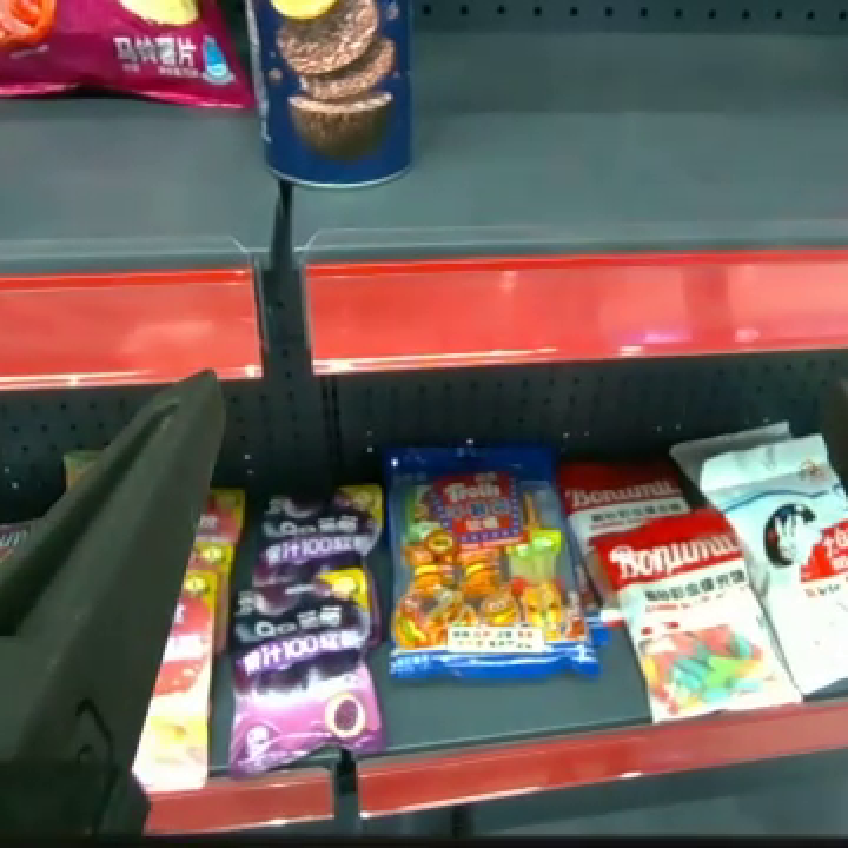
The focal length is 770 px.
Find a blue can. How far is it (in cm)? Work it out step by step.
Pixel: (326, 43)
Opposite edges: (257, 93), (408, 93)
Span in the image = 408 − 257 = 151 px
Physical span ≈ 6.1 cm
Distance from the camera = focal length × physical span ÷ span in the image = 770 × 6.1 ÷ 151 = 31.1 cm
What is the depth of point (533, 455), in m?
0.744
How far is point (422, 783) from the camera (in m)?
0.565
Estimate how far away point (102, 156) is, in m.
0.337
